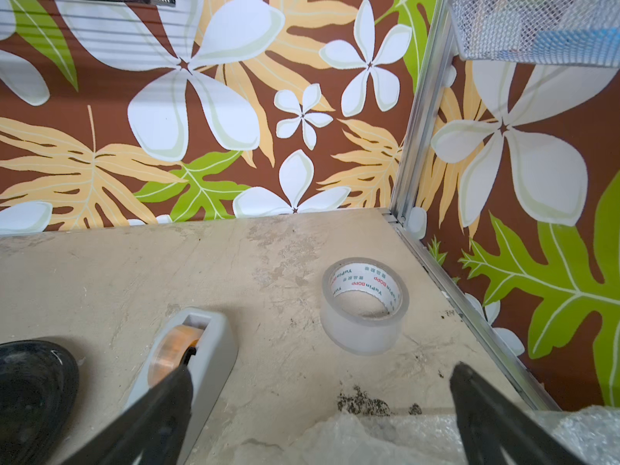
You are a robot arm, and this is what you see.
Side offset from my fingertips to the black plate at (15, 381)? A rough figure will do. Tell me briefly.

Something like 26 cm to the left.

In the wrist-mounted camera's frame, is an up or a down shift needed to point at the black plate? Tell me briefly.

Down, in the camera frame.

What distance is the black plate from the camera at? A rough figure will do. Tell me briefly.

Estimated at 22 cm.

